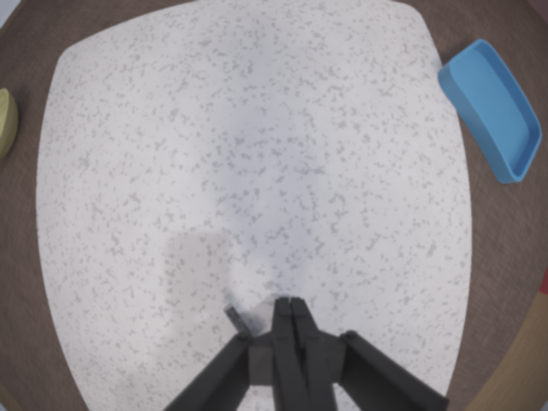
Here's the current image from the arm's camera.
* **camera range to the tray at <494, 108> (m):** 0.152
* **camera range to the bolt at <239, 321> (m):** 0.140
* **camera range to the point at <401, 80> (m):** 0.156
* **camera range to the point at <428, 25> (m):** 0.158
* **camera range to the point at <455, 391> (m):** 0.148
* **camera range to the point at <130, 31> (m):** 0.159
